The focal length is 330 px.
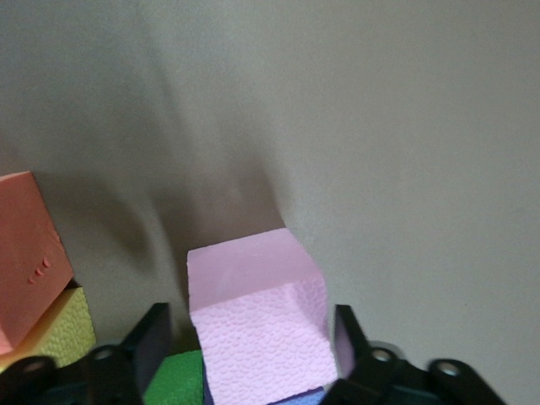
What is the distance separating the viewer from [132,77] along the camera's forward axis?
15.8 centimetres

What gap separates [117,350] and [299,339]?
72 mm

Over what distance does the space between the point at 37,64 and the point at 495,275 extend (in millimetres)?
312

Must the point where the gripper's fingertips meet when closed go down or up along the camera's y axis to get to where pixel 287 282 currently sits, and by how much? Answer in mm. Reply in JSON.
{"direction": "up", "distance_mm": 31}

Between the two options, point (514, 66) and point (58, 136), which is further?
point (514, 66)

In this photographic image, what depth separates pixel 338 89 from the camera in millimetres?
181

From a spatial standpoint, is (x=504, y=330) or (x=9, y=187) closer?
(x=9, y=187)

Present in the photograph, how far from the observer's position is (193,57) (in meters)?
0.16

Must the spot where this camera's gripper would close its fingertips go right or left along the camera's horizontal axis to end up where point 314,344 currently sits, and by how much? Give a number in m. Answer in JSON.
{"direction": "right", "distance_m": 0.029}

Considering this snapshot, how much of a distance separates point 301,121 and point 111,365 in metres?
0.14

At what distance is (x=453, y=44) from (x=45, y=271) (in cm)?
24.7

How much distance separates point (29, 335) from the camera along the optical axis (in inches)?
5.36

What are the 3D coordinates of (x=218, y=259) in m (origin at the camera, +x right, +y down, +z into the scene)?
(-0.027, 0.027, 0.166)

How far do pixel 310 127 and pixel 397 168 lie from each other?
0.06 metres

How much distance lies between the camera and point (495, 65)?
7.78 inches

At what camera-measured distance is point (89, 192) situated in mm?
167

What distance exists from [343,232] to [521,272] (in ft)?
0.51

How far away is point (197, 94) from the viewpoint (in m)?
0.17

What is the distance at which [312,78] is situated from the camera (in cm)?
17.6

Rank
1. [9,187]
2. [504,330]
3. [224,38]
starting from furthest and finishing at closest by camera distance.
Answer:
[504,330]
[224,38]
[9,187]

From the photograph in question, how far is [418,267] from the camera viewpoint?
8.82 inches

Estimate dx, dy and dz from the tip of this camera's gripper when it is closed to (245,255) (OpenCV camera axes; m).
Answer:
(-0.004, -0.037, 0.003)

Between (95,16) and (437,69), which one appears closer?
(95,16)

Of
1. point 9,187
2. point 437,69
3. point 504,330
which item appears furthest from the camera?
point 504,330

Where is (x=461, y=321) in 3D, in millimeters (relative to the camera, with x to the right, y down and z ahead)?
(144, 88, 247)

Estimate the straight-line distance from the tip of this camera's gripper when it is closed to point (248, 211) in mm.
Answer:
64

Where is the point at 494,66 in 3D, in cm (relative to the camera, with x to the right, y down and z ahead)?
(13.5, -8.5, 19.7)
